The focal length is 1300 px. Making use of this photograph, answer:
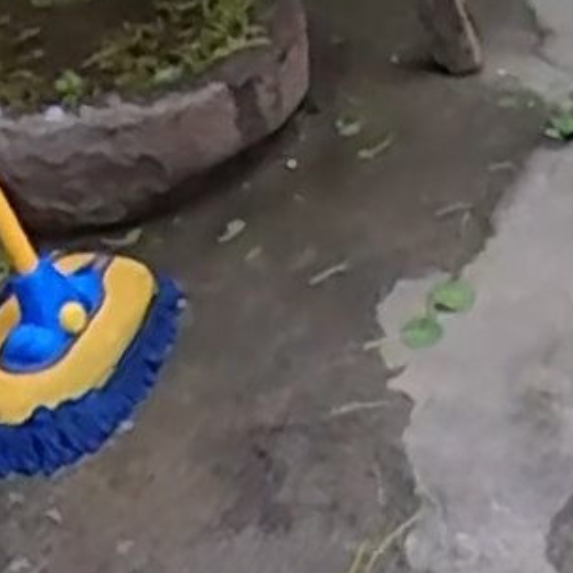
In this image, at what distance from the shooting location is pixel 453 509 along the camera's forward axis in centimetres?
102.6

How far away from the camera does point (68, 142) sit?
1.292 m

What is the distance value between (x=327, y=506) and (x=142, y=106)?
471 mm

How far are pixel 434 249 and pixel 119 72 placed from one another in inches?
15.31

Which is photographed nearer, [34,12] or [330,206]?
[330,206]

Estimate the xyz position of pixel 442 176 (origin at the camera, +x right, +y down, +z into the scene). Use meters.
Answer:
(0.170, -0.120, 1.411)

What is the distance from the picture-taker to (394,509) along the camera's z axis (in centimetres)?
103.6

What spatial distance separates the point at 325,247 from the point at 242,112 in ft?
0.570

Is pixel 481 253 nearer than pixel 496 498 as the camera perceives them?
No

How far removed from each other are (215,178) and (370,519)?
0.540 metres

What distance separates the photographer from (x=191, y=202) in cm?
143.1

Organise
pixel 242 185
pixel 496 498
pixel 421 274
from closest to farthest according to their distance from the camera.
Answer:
pixel 496 498 → pixel 421 274 → pixel 242 185

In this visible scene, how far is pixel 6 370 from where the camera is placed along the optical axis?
1.166 meters

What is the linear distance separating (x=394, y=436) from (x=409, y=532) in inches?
4.23

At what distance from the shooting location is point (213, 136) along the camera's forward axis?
54.27 inches

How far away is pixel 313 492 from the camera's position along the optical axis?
1.070 m

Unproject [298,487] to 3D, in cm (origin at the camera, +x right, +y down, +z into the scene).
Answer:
(1.1, 16.2, 107.4)

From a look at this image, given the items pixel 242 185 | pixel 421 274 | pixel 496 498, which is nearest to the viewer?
pixel 496 498

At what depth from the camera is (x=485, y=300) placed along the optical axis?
1.232 meters

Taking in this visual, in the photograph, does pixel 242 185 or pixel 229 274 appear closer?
pixel 229 274

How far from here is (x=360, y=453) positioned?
1095 mm

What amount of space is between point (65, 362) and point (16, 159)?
0.822ft

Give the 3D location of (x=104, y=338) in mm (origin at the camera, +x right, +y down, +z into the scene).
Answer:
(-164, 46, 1200)
